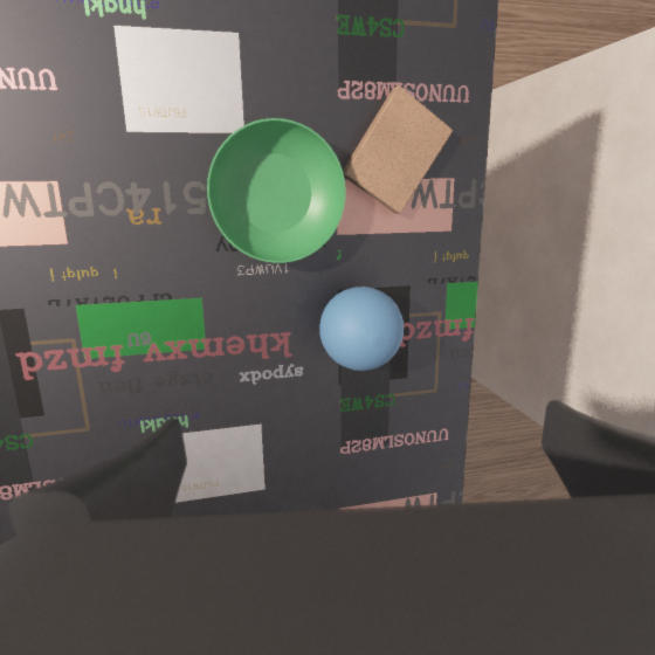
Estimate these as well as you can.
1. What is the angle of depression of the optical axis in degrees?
Around 70°.
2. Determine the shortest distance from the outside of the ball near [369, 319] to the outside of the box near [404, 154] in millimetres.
Around 55 millimeters.
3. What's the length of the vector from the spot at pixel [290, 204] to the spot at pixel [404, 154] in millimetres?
Around 82 millimeters.
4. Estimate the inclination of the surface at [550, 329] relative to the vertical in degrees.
Around 0°.
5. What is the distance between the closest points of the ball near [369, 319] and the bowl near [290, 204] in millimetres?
Around 33 millimeters.
